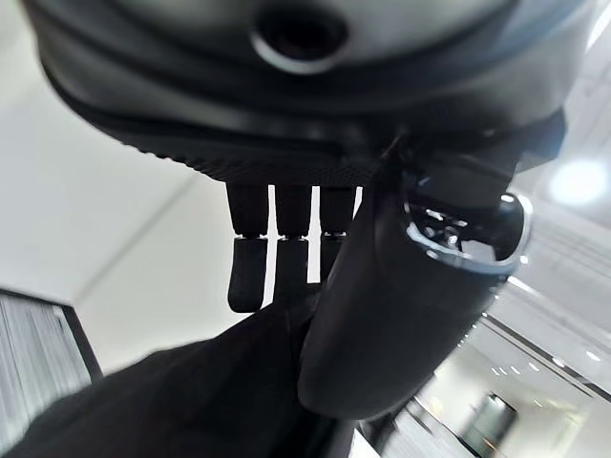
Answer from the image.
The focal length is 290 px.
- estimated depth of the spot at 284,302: 93 millimetres
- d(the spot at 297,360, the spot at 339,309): 26 millimetres
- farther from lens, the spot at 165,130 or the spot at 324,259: The spot at 324,259
